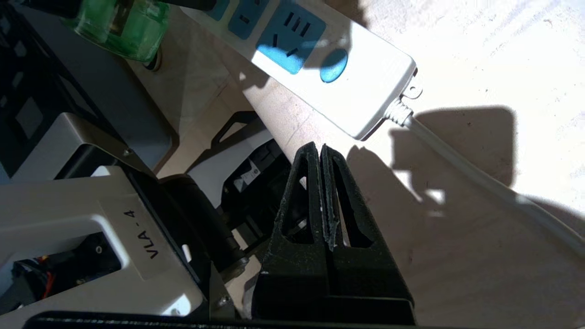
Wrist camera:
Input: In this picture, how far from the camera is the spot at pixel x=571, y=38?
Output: 15.0 cm
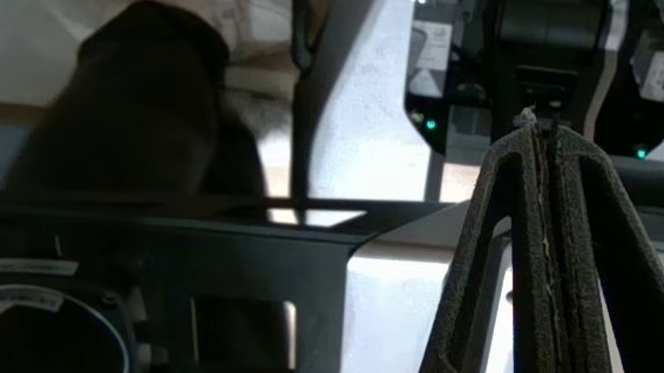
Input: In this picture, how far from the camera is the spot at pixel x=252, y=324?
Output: 43.8 cm
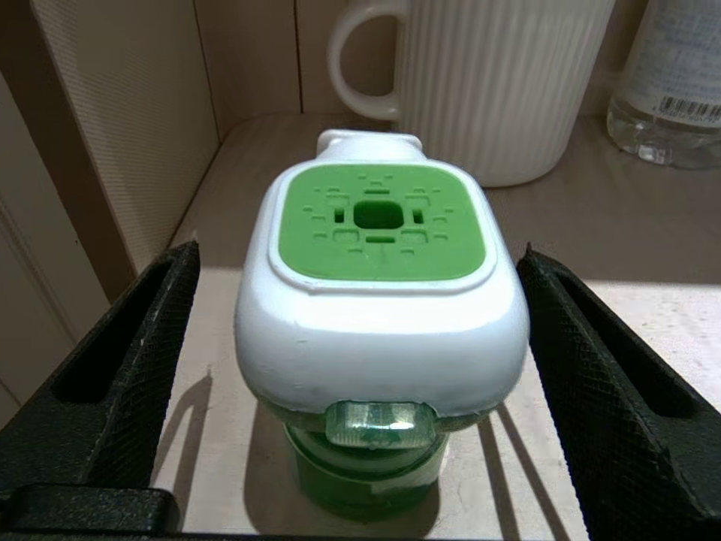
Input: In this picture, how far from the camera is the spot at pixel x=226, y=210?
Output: 22.0 cm
